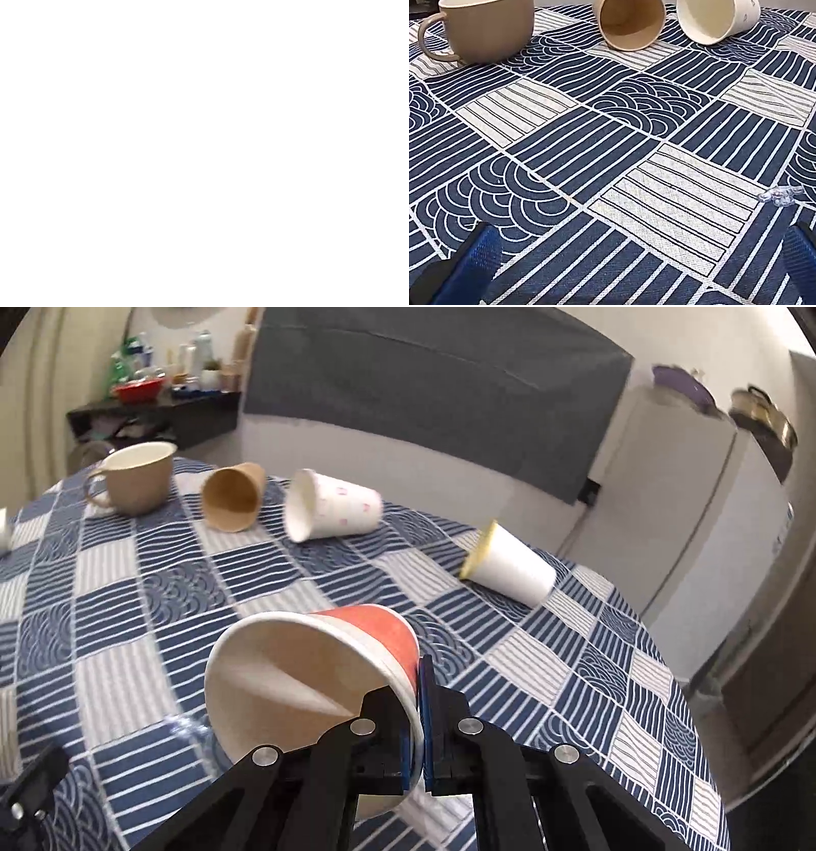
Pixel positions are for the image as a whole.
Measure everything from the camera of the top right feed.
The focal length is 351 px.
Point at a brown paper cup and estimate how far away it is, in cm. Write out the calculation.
Position in the image: (630, 16)
Edges: (598, 24), (665, 9)
Apparent size = √((665 - 598)² + (24 - 9)²) = 69 px
Actual size ≈ 7.0 cm
Distance from the camera = focal length × actual size / apparent size = 351 × 7.0 / 69 = 35.6 cm
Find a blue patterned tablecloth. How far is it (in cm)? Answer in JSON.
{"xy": [584, 155], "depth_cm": 21.4}
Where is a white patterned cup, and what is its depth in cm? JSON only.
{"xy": [714, 10], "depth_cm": 34.7}
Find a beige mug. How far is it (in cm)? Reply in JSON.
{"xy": [487, 19], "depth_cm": 28.4}
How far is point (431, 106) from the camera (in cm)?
25.8
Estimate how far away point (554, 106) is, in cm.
25.7
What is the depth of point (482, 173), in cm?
19.6
